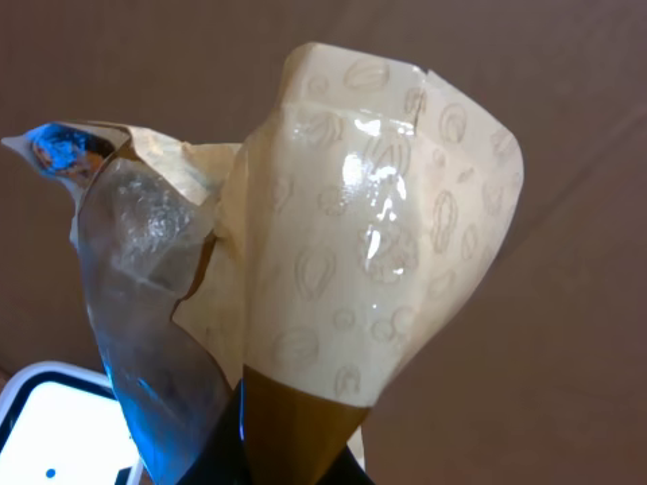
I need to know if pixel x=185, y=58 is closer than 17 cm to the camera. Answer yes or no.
No
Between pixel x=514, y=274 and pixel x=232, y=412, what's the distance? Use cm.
22.5 cm
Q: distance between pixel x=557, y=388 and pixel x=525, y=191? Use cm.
12.9 cm
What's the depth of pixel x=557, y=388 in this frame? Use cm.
27.7 cm
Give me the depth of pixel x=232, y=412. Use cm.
6.2 cm
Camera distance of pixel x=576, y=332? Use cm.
26.1 cm
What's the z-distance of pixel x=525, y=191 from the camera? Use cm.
23.5 cm
